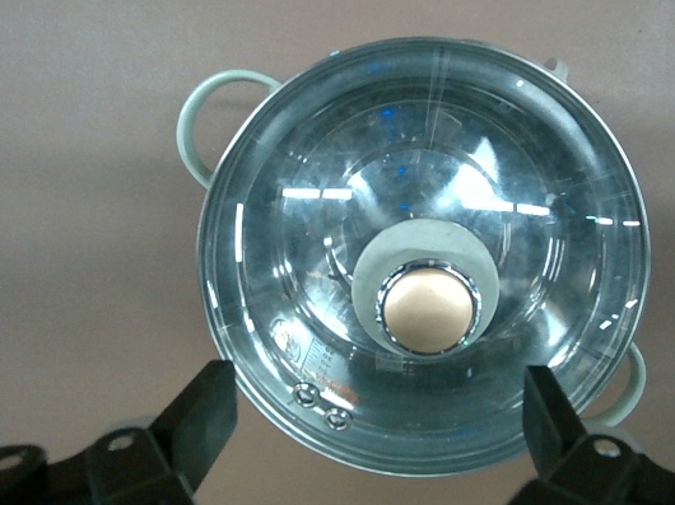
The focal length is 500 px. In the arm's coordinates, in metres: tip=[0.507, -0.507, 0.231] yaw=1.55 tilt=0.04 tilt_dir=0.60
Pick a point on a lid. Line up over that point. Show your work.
Lid: at (423, 232)
Where the gripper would land: (385, 339)
Gap right in the image ≈ 0.017 m
Gap up in the image ≈ 0.041 m
Image right, in the arm's axes = (cos(yaw), sin(yaw)) = (cos(1.55), sin(1.55)) = (0.021, 1.000)
Image up, in the arm's axes = (-sin(yaw), cos(yaw)) = (-1.000, 0.021)
Move = gap right · image right + gap up · image up = 0.017 · (0.021, 1.000) + 0.041 · (-1.000, 0.021) = (-0.041, 0.018) m
Target = tip + move = (0.507, -0.507) + (-0.041, 0.018) = (0.466, -0.489) m
Distance to move = √((-0.041)² + 0.018²) = 0.045 m
Lined up already (within 0.02 m)? 0.045 ≥ 0.02, so no
